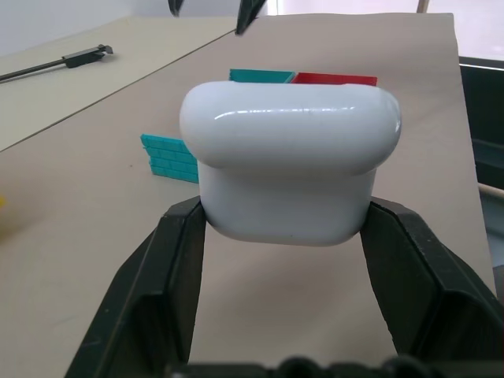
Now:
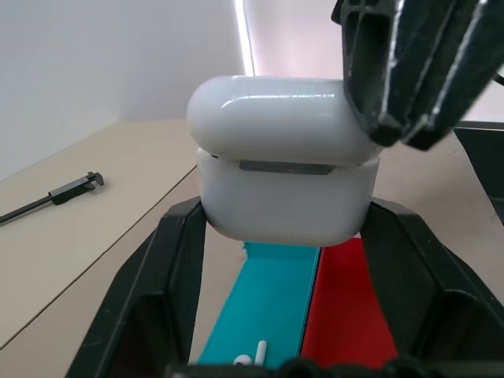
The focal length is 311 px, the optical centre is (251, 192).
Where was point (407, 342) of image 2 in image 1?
on the gripper
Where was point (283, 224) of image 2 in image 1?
moved
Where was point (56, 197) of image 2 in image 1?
[69, 59]
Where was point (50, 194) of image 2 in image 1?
[64, 57]
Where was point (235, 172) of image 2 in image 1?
moved
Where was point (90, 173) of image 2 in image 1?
[100, 45]
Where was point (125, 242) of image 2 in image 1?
[128, 90]
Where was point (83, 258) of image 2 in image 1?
[91, 98]
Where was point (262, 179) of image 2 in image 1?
moved
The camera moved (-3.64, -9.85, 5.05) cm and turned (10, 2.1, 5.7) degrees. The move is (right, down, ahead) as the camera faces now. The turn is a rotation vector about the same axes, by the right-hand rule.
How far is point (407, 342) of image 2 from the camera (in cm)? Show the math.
Same point in image 1: it moves with the camera, so can't triangulate
Depth ≈ 6.8 cm
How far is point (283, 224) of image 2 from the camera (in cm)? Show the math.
Same point in image 1: it moved, so can't triangulate
Depth ≈ 8.9 cm
